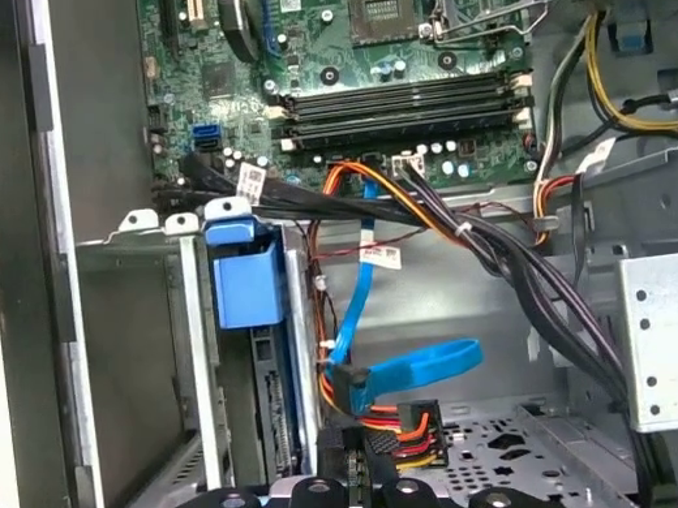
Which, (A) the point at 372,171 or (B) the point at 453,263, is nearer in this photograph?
(A) the point at 372,171

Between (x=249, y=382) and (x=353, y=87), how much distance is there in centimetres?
21.2

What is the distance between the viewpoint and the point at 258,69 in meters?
0.334

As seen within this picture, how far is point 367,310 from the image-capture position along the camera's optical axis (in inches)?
13.72

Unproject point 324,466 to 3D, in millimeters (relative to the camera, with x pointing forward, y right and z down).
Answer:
(138, -4, 57)

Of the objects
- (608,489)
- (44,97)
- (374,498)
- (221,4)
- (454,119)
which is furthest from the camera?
(454,119)

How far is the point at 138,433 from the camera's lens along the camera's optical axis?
0.259 metres

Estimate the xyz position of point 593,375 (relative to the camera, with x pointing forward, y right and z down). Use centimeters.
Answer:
(22.0, 10.7, 5.1)

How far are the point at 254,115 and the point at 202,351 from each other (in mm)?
189

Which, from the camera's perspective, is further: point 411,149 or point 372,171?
point 411,149

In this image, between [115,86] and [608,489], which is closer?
[608,489]

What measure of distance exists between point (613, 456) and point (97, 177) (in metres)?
0.282

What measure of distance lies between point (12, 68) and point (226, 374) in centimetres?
13.4

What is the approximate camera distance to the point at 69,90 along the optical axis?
0.695 feet

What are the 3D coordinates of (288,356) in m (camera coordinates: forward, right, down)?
(0.203, -0.020, 0.040)

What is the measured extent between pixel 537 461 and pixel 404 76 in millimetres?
237

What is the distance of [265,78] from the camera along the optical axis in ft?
1.095

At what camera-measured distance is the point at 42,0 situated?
18.3 centimetres

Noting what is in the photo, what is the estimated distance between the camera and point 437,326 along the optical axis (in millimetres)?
348

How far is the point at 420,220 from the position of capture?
278 millimetres

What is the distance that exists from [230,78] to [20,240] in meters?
0.196

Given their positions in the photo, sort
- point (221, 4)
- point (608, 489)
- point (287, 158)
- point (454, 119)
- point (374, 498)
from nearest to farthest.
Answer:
point (374, 498)
point (608, 489)
point (221, 4)
point (454, 119)
point (287, 158)

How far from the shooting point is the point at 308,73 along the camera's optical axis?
0.334 meters
